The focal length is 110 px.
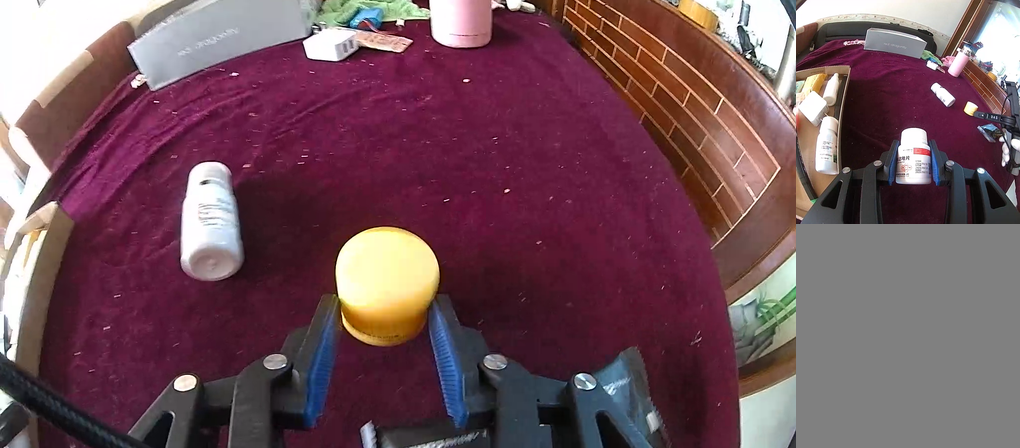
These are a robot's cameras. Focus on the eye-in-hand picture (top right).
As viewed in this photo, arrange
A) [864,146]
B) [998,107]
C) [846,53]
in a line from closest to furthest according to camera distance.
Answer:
1. [864,146]
2. [846,53]
3. [998,107]

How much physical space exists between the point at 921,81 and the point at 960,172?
0.313m

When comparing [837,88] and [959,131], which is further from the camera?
[959,131]

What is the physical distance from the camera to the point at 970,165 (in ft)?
0.580

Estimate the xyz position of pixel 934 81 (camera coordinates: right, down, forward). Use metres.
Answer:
(0.096, -0.115, 0.370)

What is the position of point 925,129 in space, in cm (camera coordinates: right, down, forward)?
(3.5, 3.4, 20.8)

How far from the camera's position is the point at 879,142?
6.23 inches

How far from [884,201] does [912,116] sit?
16.8 cm

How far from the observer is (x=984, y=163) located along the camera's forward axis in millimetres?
188

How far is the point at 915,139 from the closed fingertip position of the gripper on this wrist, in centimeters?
3.8

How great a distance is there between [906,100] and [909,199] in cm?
20.1

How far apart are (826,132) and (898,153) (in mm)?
100

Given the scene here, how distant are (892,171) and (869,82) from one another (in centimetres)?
22.9

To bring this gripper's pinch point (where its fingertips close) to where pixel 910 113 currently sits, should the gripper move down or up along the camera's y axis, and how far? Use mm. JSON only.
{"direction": "up", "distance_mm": 37}

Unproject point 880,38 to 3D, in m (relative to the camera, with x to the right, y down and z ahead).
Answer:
(-0.124, -0.316, 0.367)

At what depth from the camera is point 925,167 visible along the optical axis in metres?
0.080

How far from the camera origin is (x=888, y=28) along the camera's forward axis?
1.069 metres

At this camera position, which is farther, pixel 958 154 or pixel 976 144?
pixel 976 144

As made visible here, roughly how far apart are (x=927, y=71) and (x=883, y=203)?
440mm

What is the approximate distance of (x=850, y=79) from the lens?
23.8cm

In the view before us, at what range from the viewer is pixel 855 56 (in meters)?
0.316

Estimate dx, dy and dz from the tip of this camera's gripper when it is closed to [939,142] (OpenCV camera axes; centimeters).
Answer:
(5.5, 2.0, 6.6)

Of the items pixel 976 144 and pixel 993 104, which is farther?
pixel 993 104

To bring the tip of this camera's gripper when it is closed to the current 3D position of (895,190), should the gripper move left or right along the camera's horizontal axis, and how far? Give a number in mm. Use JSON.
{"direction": "left", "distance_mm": 25}

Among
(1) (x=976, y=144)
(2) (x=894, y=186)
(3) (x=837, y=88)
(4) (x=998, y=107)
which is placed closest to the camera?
(2) (x=894, y=186)

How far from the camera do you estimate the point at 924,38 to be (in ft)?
4.134

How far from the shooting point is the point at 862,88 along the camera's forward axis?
0.750 feet
